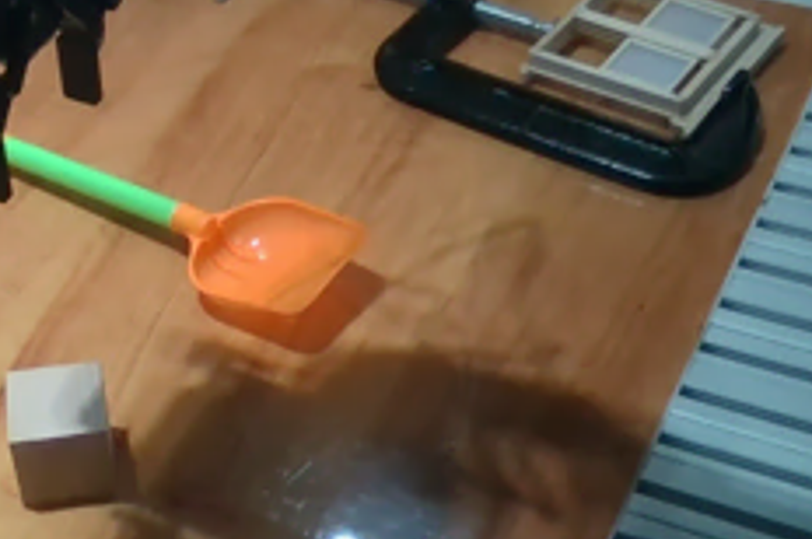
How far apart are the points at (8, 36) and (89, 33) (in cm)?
8.3
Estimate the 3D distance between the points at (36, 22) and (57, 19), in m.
0.034
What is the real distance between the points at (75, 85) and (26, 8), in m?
0.106
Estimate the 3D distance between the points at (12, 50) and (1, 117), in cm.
3.2
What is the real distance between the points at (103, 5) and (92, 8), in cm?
3.0
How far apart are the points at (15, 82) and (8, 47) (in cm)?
1.6
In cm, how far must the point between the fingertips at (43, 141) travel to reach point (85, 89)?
4.3
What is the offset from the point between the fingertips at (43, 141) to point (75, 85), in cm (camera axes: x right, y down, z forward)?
1.4, -3.4, 2.2
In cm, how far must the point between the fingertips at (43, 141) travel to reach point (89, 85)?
4.3
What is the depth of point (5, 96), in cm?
76.2
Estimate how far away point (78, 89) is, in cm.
85.6
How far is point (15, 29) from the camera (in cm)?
75.3
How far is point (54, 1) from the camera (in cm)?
77.9
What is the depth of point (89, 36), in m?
0.829
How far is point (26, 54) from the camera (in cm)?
76.0
